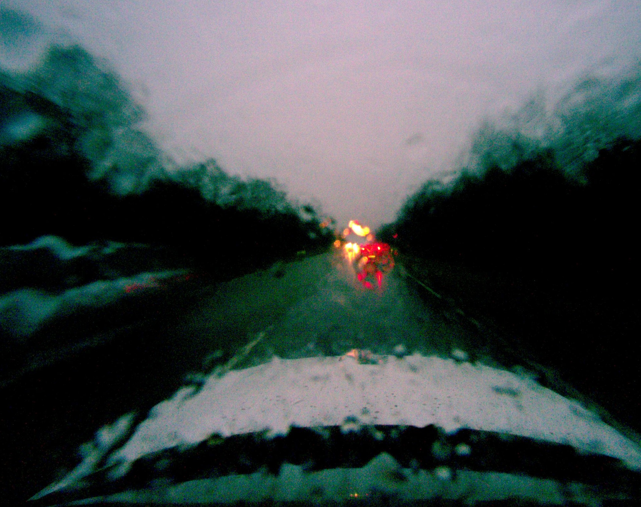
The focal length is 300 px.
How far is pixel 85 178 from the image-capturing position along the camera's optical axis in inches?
497

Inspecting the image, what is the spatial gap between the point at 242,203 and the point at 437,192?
22.2 meters

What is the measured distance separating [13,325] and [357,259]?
1968 cm

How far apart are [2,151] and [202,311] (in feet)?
30.2

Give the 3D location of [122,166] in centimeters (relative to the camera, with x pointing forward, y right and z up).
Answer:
(1515, -898, 396)

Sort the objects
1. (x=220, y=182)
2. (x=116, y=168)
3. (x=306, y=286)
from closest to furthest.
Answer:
(x=306, y=286) → (x=116, y=168) → (x=220, y=182)

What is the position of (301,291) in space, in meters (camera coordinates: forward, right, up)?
(9.80, -0.54, -1.19)

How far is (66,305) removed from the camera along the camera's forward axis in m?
3.28

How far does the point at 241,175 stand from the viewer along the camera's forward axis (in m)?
26.3

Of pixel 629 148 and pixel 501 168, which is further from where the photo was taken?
pixel 501 168

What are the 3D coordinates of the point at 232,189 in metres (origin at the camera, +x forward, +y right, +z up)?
(27.00, -7.39, 5.41)

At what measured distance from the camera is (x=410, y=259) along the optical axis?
2420 centimetres

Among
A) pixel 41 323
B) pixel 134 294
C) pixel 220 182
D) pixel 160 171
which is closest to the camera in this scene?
pixel 41 323

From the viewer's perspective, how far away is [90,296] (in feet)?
11.8

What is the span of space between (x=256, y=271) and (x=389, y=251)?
17456 mm

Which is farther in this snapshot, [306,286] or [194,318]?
[306,286]

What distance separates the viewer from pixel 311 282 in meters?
12.0

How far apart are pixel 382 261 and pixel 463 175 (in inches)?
312

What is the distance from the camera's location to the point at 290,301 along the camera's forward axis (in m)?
8.08

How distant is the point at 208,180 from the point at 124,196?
1362 cm

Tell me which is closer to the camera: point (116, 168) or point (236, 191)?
point (116, 168)

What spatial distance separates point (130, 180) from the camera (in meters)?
15.5

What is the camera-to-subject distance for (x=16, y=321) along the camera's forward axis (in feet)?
9.91
